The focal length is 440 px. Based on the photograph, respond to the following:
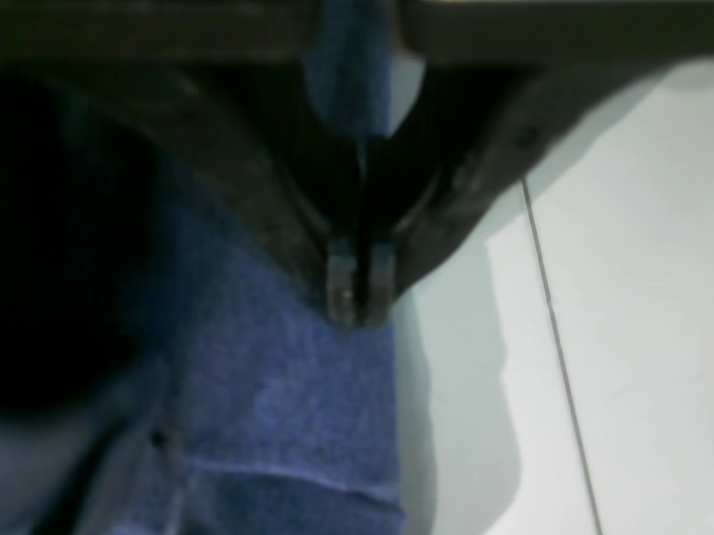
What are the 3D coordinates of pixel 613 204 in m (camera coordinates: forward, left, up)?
(0.111, -0.064, 0.015)

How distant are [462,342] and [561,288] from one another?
0.031m

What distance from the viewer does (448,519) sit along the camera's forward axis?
0.134 metres

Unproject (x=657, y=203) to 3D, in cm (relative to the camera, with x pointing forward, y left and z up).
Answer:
(10.6, -7.1, 1.5)

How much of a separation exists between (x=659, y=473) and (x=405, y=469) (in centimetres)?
6.6

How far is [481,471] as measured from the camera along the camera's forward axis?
12.8 cm

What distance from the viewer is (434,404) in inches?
5.35

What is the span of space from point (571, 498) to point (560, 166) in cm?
8.5

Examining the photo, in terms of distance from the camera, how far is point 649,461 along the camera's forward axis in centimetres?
10.8

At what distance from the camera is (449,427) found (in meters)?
0.133

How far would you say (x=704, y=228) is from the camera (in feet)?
0.335

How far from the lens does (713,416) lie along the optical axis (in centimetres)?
10.1

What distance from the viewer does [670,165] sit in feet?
0.345

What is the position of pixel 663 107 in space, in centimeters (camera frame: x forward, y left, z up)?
(10.6, -7.2, 3.7)

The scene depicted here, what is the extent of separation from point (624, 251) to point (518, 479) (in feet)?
0.217

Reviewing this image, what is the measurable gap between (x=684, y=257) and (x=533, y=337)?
3.8 centimetres

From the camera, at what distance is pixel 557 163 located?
117mm

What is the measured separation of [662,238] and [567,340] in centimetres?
3.3
